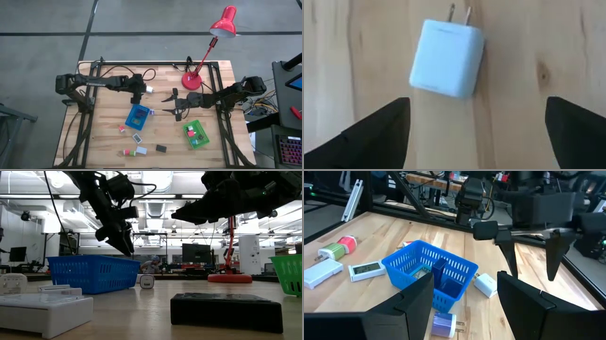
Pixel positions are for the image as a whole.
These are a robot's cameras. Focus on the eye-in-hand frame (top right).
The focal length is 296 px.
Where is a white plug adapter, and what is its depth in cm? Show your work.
Position in the image: (448, 57)
Edge pixels: (439, 92), (456, 23)
Span in the image = sqrt((456 - 439)^2 + (92 - 23)^2) = 71 px
Actual span ≈ 4.4 cm
Depth = focal length * actual span / span in the image = 296 * 4.4 / 71 = 18.3 cm
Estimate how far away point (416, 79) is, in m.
0.187
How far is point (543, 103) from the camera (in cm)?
18.6
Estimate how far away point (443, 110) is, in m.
0.206
